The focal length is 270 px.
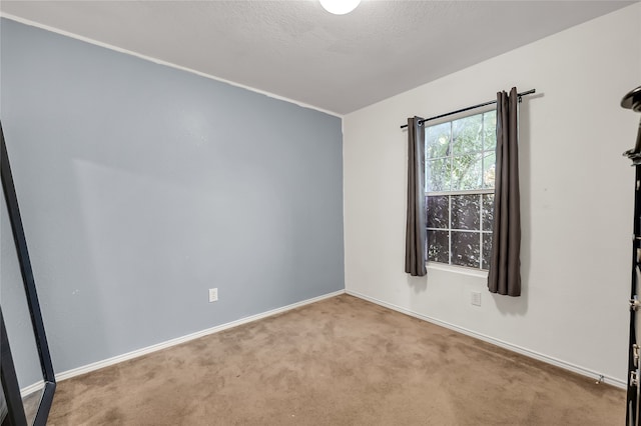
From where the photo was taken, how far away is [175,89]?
2.30 metres

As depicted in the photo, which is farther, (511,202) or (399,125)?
(399,125)

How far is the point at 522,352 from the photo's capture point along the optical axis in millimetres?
2100

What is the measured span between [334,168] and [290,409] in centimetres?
258

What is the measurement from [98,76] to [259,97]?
1297mm

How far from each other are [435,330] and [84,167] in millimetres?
3132

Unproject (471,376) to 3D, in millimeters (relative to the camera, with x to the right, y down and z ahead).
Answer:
(1019, 1107, 1831)

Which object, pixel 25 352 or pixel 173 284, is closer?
pixel 25 352

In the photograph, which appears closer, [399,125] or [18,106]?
[18,106]

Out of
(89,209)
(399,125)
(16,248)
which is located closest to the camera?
(16,248)

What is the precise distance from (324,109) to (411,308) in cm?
251

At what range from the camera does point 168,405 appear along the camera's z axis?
63.1 inches

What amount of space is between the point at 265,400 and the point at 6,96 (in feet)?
8.05

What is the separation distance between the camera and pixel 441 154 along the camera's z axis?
2666mm

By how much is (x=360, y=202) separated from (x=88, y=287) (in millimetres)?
2675

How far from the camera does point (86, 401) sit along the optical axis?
163cm

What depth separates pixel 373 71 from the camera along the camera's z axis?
2.41 m

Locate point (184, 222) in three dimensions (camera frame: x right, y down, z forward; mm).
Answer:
(-1176, 82, 2346)

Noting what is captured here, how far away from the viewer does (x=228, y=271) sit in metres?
2.60

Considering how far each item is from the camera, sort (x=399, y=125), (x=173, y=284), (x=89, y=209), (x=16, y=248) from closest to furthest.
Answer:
(x=16, y=248)
(x=89, y=209)
(x=173, y=284)
(x=399, y=125)

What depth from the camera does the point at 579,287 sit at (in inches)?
72.9

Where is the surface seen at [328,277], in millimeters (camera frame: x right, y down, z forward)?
(95, 817, 3426)

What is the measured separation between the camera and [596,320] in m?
1.79
